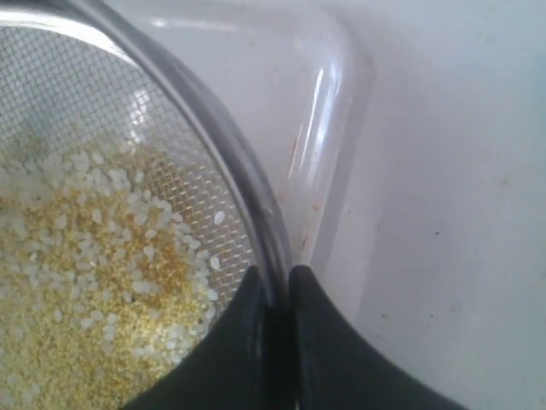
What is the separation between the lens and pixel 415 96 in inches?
6.62

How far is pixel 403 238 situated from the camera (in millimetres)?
175

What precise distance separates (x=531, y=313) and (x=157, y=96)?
0.164 metres

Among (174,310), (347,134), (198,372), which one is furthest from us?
(347,134)

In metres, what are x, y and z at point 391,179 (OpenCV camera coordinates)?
(0.049, -0.003, 0.174)

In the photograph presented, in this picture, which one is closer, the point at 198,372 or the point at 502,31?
the point at 198,372

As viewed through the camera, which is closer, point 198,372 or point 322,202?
point 198,372

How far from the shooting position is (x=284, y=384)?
0.096m

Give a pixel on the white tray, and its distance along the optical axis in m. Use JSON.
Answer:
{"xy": [328, 102], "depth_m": 0.173}

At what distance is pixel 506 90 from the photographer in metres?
0.160

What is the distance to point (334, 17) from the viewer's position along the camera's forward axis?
0.551 ft

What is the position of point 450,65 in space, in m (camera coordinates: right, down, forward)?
(0.069, -0.047, 0.164)

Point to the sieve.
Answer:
[223,163]

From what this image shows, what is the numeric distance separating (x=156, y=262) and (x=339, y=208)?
0.078 metres

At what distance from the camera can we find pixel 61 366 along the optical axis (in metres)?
0.158

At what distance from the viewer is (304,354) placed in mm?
75

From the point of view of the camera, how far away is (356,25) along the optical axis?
170mm

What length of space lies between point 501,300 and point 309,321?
11.9cm

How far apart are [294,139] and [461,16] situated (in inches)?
3.09
